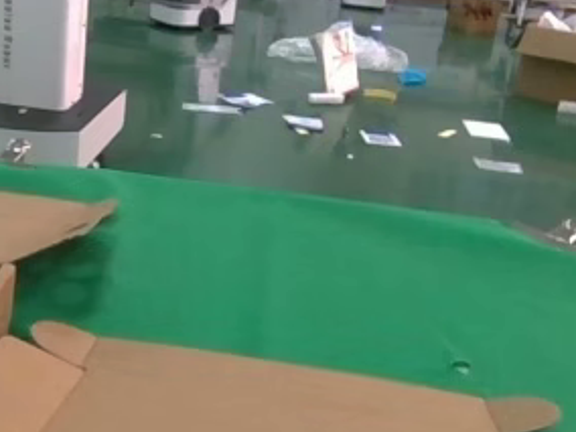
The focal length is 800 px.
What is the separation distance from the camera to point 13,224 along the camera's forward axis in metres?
0.592

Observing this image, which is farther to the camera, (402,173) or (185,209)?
(402,173)

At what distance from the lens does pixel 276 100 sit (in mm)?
4056

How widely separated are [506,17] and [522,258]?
237.83 inches

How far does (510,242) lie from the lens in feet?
2.510

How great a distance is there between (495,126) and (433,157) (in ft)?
2.344

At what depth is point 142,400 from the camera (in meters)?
0.428

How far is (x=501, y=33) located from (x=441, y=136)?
9.437 feet

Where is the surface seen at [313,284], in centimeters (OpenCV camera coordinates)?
(1.8, 5.2, 62.7)

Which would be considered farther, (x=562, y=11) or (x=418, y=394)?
(x=562, y=11)

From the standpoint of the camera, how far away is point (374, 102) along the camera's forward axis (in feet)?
13.881

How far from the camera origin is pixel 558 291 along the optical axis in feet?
2.243

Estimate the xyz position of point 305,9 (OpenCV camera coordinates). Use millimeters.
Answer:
(138, -1719, 6588)

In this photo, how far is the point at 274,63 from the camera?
15.843 ft

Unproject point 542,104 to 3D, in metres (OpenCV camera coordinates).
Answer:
(1.402, -0.631, 4.637)

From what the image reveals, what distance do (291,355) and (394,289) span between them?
140mm

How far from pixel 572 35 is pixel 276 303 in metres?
4.398

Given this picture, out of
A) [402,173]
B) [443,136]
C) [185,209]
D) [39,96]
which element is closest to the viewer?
[185,209]

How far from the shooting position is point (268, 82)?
4392 millimetres

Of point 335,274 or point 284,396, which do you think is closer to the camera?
point 284,396

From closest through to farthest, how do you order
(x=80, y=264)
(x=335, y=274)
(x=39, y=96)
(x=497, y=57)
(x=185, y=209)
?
(x=80, y=264) → (x=335, y=274) → (x=185, y=209) → (x=39, y=96) → (x=497, y=57)

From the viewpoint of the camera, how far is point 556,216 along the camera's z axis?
305.9 cm

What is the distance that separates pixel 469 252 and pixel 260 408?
0.343 metres
